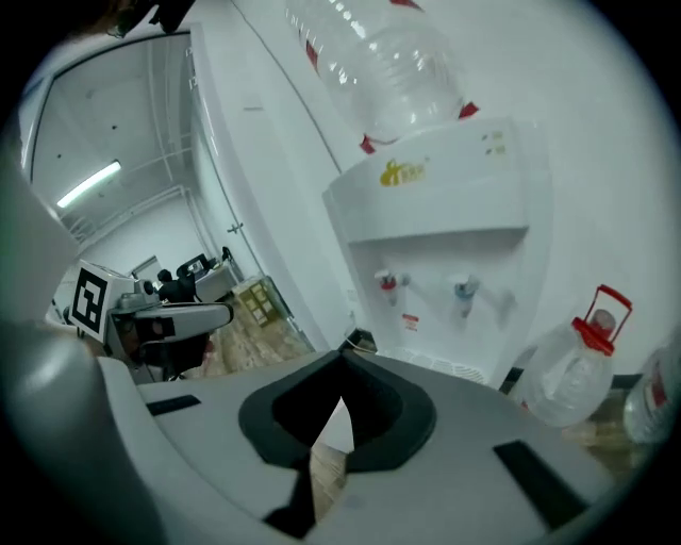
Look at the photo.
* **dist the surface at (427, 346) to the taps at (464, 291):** 175 millimeters.
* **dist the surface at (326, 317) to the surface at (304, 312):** 136 millimeters.
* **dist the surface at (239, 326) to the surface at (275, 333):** 821 millimeters.
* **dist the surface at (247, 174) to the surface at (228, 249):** 3236 millimeters.
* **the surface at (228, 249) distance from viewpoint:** 3033 millimeters.
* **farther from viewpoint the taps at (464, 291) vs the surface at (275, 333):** The surface at (275, 333).
